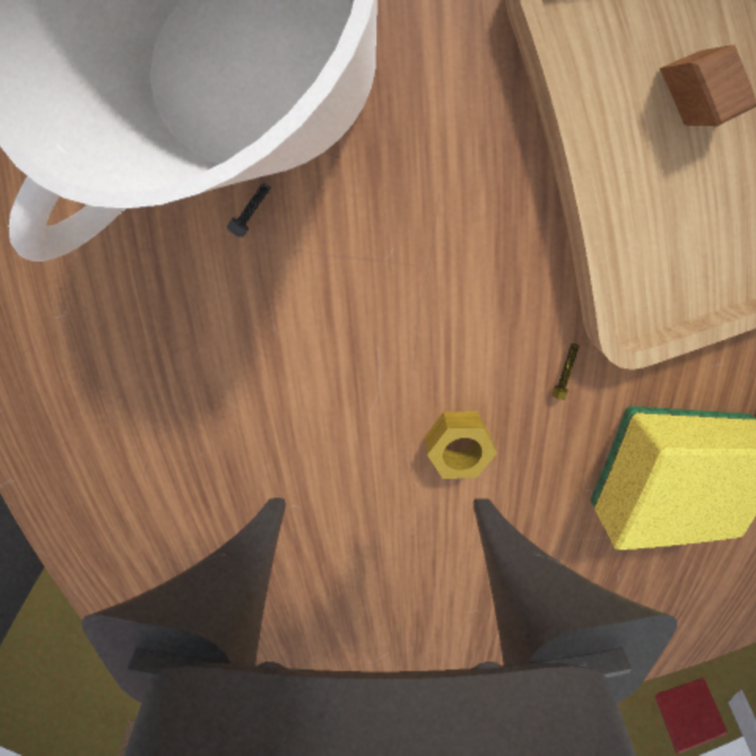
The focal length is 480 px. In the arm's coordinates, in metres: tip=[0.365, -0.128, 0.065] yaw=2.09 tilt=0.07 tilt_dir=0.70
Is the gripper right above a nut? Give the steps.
Nut: at (462, 459)
Where the gripper would land: (377, 385)
Gap right in the image ≈ 0.037 m
Gap up in the image ≈ -0.034 m
Image right, in the arm's axes = (cos(yaw), sin(yaw)) = (cos(2.09), sin(2.09)) = (-0.496, 0.868)
Image up, in the arm's axes = (-sin(yaw), cos(yaw)) = (-0.868, -0.496)
Move = gap right × image right + gap up × image up = 0.037 × (-0.496, 0.868) + (-0.034) × (-0.868, -0.496) = (0.011, 0.049) m
New position = tip + move = (0.365, -0.128) + (0.011, 0.049) = (0.376, -0.079) m
Distance to move = √(0.011² + 0.049²) = 0.050 m
Lined up (within 0.02 m)? 0.050 ≥ 0.02, so no
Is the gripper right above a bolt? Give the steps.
Bolt: at (566, 374)
Where the gripper would land: (377, 385)
Gap right in the image ≈ 0.079 m
Gap up in the image ≈ 0.007 m
Image right, in the arm's axes = (cos(yaw), sin(yaw)) = (cos(2.09), sin(2.09)) = (-0.496, 0.868)
Image up, in the arm's axes = (-sin(yaw), cos(yaw)) = (-0.868, -0.496)
Move = gap right × image right + gap up × image up = 0.079 × (-0.496, 0.868) + 0.007 × (-0.868, -0.496) = (-0.045, 0.065) m
New position = tip + move = (0.365, -0.128) + (-0.045, 0.065) = (0.320, -0.063) m
Distance to move = √((-0.045)² + 0.065²) = 0.079 m
Lined up (within 0.02 m)? 0.079 ≥ 0.02, so no
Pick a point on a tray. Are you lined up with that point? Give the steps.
Tray: at (673, 185)
Where the gripper would land: (377, 385)
Gap right in the image ≈ 0.116 m
Gap up in the image ≈ 0.089 m
Image right, in the arm's axes = (cos(yaw), sin(yaw)) = (cos(2.09), sin(2.09)) = (-0.496, 0.868)
Image up, in the arm's axes = (-sin(yaw), cos(yaw)) = (-0.868, -0.496)
Move = gap right × image right + gap up × image up = 0.116 × (-0.496, 0.868) + 0.089 × (-0.868, -0.496) = (-0.135, 0.057) m
New position = tip + move = (0.365, -0.128) + (-0.135, 0.057) = (0.230, -0.071) m
Distance to move = √((-0.135)² + 0.057²) = 0.147 m
Lined up (within 0.02 m)? 0.147 ≥ 0.02, so no
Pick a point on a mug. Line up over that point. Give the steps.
Mug: at (161, 98)
Where the gripper would land: (377, 385)
Gap right in the image ≈ -0.076 m
Gap up in the image ≈ 0.117 m
Image right, in the arm's axes = (cos(yaw), sin(yaw)) = (cos(2.09), sin(2.09)) = (-0.496, 0.868)
Image up, in the arm's axes = (-sin(yaw), cos(yaw)) = (-0.868, -0.496)
Move = gap right × image right + gap up × image up = -0.076 × (-0.496, 0.868) + 0.117 × (-0.868, -0.496) = (-0.064, -0.124) m
New position = tip + move = (0.365, -0.128) + (-0.064, -0.124) = (0.301, -0.252) m
Distance to move = √((-0.064)² + (-0.124)²) = 0.140 m
Lined up before moving (within 0.02 m)? 0.140 ≥ 0.02, so no
